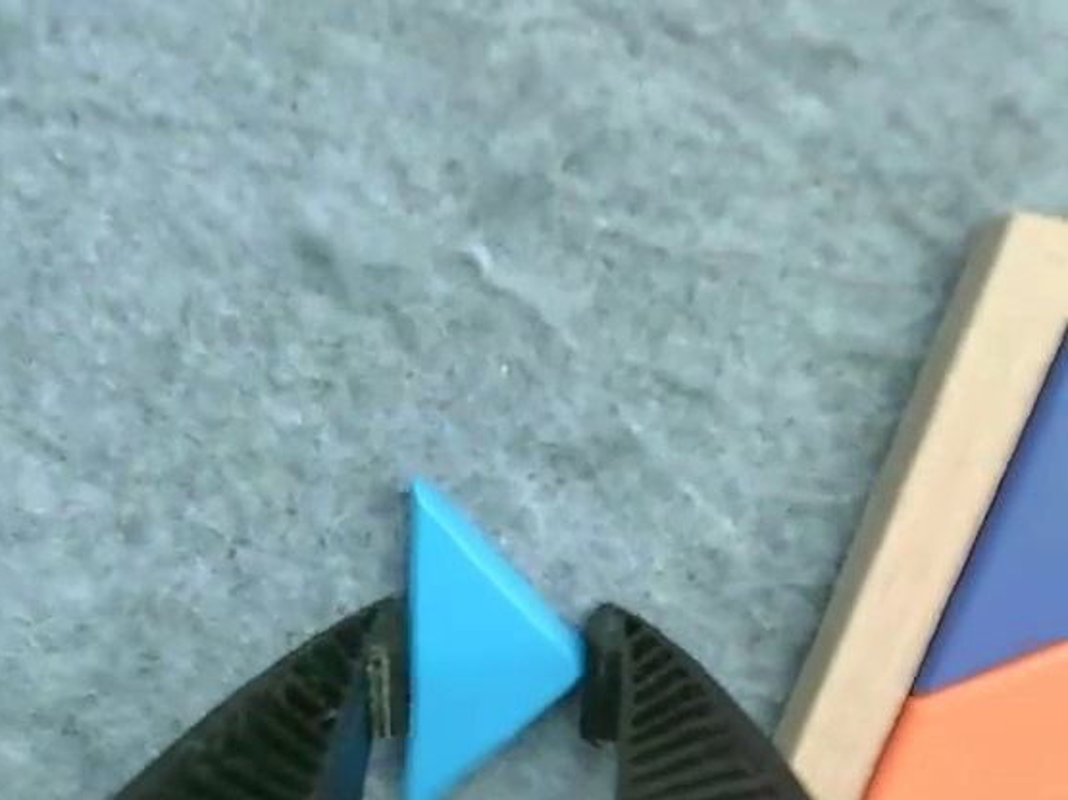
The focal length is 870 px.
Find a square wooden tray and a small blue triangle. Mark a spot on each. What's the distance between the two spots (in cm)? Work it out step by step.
Square wooden tray: at (915, 558), depth ≈ 10.6 cm
Small blue triangle: at (470, 656), depth ≈ 11.2 cm
Difference across the image ≈ 5.6 cm
Depth difference = 11.2 - 10.6 = 0.6 cm
Distance = sqrt(difference across the image^2 + depth difference^2) = sqrt(5.6^2 + 0.6^2) = 5.6 cm
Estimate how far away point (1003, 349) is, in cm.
10.2
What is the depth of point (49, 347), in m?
0.126
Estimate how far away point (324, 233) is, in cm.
11.9
